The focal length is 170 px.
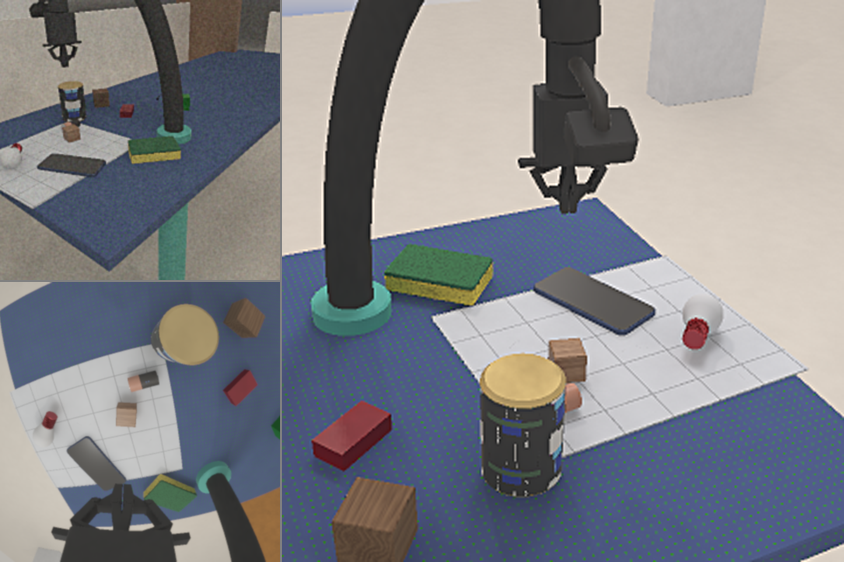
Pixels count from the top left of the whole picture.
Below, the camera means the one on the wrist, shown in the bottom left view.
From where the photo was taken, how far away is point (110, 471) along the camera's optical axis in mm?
363

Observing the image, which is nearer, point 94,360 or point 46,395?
point 94,360

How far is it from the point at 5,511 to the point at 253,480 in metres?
2.882

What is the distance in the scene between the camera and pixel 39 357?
10.73 inches

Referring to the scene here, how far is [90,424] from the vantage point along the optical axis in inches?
12.88

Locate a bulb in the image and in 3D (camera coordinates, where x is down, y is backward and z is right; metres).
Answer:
(45, 430), at (0.017, -0.289, -0.179)

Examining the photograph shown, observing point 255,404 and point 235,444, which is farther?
point 235,444

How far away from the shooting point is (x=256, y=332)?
0.715 feet

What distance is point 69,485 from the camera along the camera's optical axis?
1.283 ft

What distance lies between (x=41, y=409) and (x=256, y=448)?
516 mm

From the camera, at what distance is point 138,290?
9.24 inches

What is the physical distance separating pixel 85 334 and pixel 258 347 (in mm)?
345

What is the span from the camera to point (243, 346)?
274 mm

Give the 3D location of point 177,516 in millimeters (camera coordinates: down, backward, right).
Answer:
(284, -453, 118)

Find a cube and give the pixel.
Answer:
[126,414]

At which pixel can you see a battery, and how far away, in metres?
[143, 380], 0.272 metres

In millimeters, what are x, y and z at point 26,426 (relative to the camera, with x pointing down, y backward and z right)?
(12, -325, -257)

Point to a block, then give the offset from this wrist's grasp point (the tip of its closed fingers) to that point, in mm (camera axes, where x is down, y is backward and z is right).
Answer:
[240,387], offset (-125, -143, 210)

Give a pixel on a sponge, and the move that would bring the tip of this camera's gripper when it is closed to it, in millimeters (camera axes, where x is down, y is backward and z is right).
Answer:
[169,493], offset (109, -228, 86)

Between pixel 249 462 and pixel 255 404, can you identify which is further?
pixel 249 462

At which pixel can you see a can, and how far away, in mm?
(185,336), 170 mm

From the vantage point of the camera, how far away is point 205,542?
6.472 feet

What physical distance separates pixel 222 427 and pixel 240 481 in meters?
0.201
